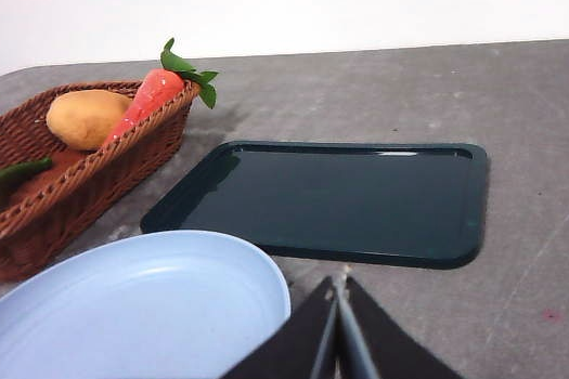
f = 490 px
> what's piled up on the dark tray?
nothing, the tray is empty
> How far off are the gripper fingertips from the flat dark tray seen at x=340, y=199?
26.2 centimeters
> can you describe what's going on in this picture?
a grey tabletop holds a brown woven basket with some produce in it, a dark tray and a pale blue round plate or dish. the basket has what look like a carrot, a potato-like item and something green. dark gripper fingers poke in at the bottom, and the tray is empty.
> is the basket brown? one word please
yes
